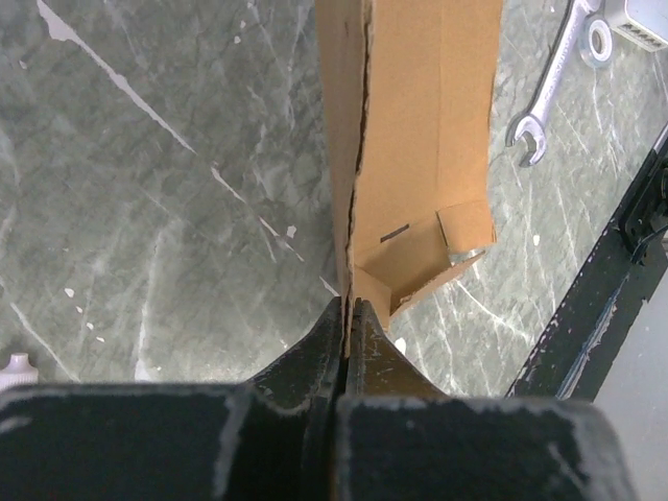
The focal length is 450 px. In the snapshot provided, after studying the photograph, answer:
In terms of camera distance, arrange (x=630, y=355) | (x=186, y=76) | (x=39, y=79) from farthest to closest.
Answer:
(x=630, y=355)
(x=186, y=76)
(x=39, y=79)

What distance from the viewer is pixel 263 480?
4.2 centimetres

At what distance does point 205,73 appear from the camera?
0.273 meters

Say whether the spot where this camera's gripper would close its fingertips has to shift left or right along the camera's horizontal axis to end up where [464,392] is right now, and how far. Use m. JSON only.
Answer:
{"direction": "right", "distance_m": 0.106}

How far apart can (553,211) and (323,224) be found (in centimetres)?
24.6

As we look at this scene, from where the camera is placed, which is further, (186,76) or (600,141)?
(600,141)

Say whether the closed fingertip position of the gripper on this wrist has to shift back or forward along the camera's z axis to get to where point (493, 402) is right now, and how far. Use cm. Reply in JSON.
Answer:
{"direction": "back", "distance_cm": 11.6}

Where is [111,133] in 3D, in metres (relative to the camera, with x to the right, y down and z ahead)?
(-0.120, -0.064, 0.253)

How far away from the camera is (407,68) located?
0.953 feet

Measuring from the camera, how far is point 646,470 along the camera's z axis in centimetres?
52.0

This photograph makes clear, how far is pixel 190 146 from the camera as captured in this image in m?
0.272

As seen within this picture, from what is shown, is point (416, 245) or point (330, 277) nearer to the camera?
point (330, 277)

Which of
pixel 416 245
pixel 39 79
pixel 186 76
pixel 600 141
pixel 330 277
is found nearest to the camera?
pixel 39 79

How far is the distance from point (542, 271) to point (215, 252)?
30.4 cm

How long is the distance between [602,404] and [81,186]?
0.521 metres

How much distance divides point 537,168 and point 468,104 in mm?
129

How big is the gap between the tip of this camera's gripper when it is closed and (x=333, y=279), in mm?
168

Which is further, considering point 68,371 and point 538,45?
point 538,45

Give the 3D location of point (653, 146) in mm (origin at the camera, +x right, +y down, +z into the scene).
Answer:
(377, -123, 498)

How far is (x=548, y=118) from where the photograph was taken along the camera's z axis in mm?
411

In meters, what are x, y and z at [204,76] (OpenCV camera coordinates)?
(-0.076, -0.103, 0.273)

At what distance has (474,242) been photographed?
13.67 inches

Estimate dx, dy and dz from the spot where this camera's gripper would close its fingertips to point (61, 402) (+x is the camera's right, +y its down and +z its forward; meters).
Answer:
(-0.027, -0.007, -0.114)

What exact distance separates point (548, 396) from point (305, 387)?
43.0 cm

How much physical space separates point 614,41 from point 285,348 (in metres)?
0.462

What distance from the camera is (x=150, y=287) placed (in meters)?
0.266

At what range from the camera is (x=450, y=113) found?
319 millimetres
